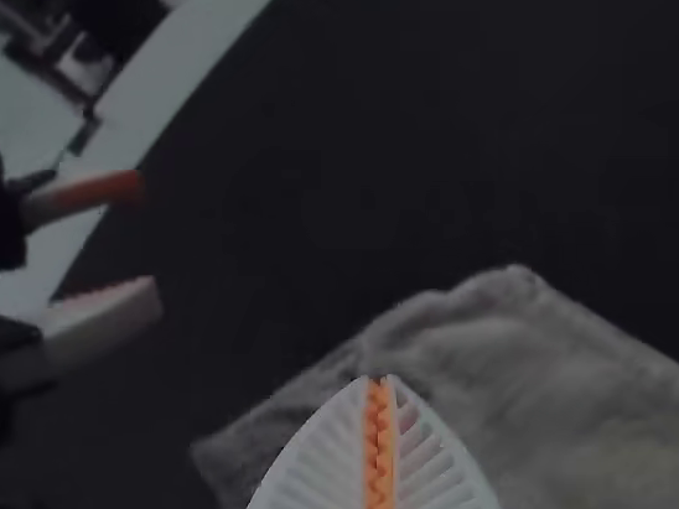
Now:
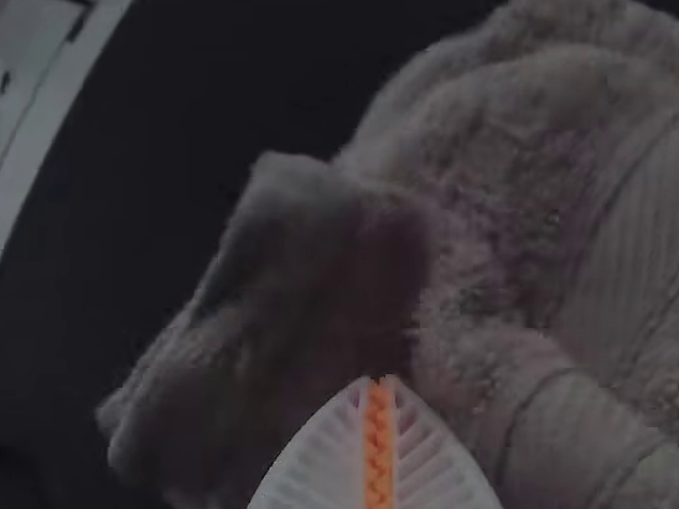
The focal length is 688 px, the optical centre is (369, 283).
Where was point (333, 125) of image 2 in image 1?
[323, 308]
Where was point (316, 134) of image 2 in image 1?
[310, 312]
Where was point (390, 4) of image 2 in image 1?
[366, 217]
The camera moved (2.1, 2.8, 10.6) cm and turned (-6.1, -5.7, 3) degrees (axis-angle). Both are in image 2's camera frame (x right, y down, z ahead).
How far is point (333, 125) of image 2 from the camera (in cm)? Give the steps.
Same point in image 1: (323, 308)
Lens distortion: small
With the camera's turn undone = (323, 308) rotated by (6.1, 5.7, -3) degrees = (391, 235)
Disparity in y = 235 - 125 = 110 px
Pixels from centre = 235 - 283 = -48 px
Depth = (focal length * move down - pixels from centre * move ahead) / disparity = (688 * 2.8 - (-48) * 10.6) / 110 = (1926.4 - (-508.8)) / 110 = 2435.2 / 110 = 22.1 cm
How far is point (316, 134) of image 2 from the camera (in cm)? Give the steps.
Same point in image 1: (310, 312)
Lens distortion: small
With the camera's turn undone = (310, 312) rotated by (6.1, 5.7, -3) degrees = (378, 240)
Disparity in y = 240 - 134 = 106 px
Pixels from centre = 240 - 283 = -43 px
Depth = (focal length * move down - pixels from centre * move ahead) / disparity = (688 * 2.8 - (-43) * 10.6) / 106 = (1926.4 - (-455.8)) / 106 = 2382.2 / 106 = 22.5 cm
